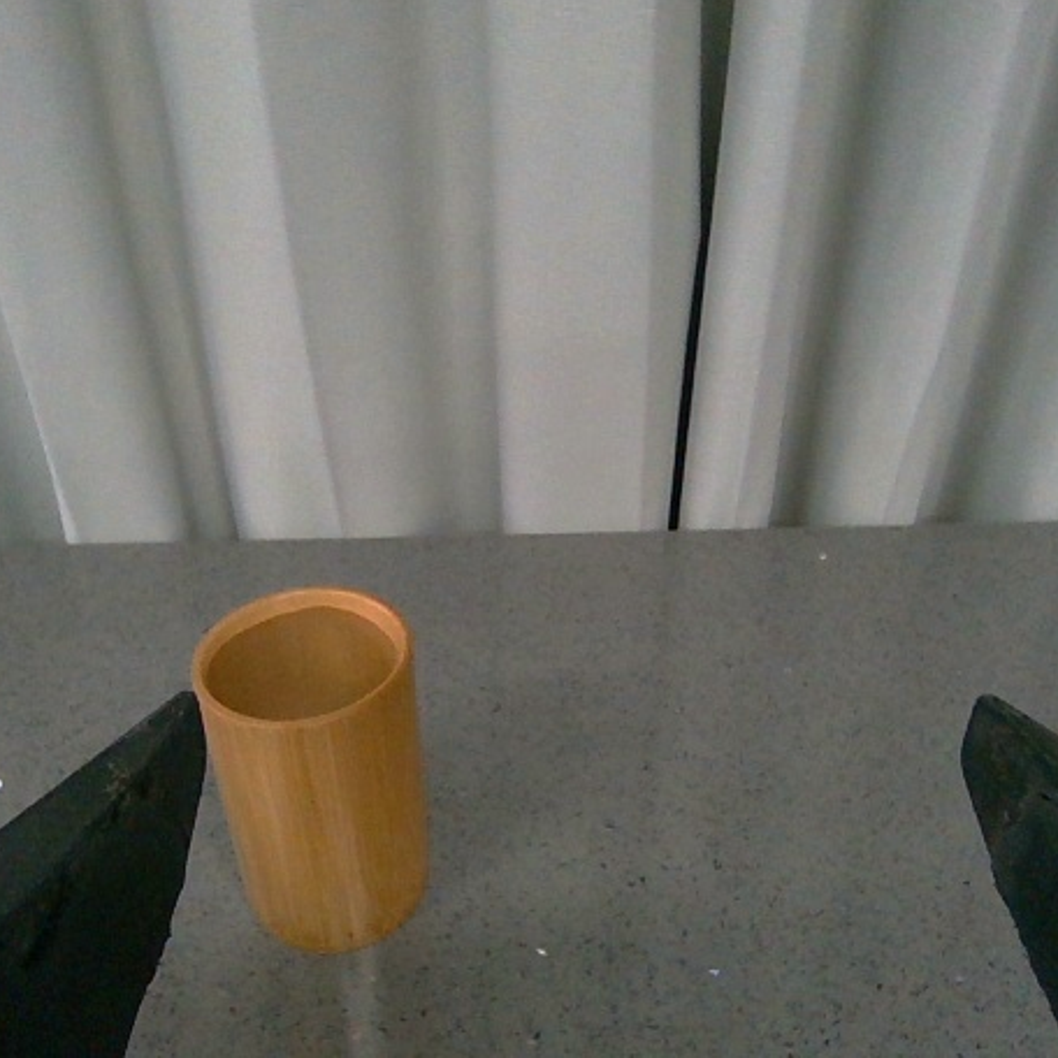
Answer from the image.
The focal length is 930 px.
Based on the photo, the length of the holder is estimated at 5.8 in.
To fit around the holder, the fingers should spread 2.9 in.
